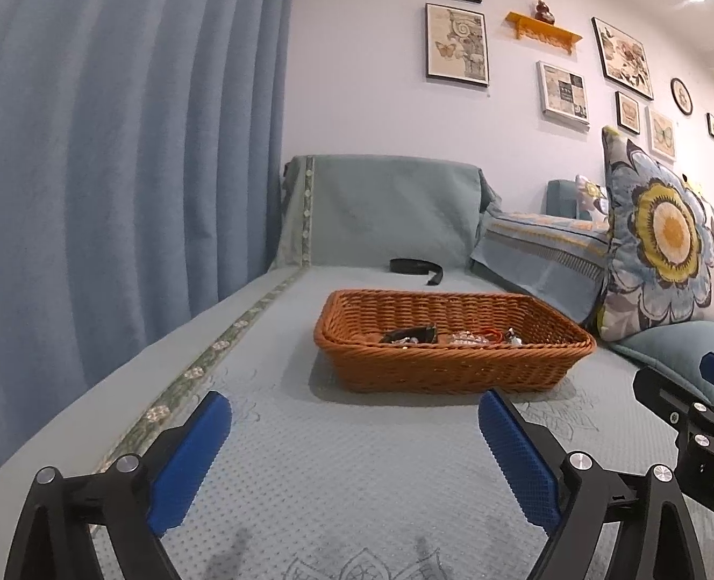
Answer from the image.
Taking depth into account, the spot at column 312, row 381 and the spot at column 456, row 207 are 42.2 inches apart.
Comparing the spot at column 400, row 134 and the spot at column 158, row 262, the more distant object is the spot at column 400, row 134.
The distance of the spot at column 400, row 134 from the spot at column 395, row 528 is about 56.7 inches.
The spot at column 395, row 528 has a depth from the camera of 6.1 inches.
The Euclidean distance from the spot at column 601, row 219 to the spot at column 158, row 262 measures 59.7 inches.
From the camera's viewpoint, the farther of the spot at column 601, row 219 and the spot at column 111, row 264 is the spot at column 601, row 219.
For the spot at column 456, row 207 versus the spot at column 312, row 381, the deeper object is the spot at column 456, row 207.
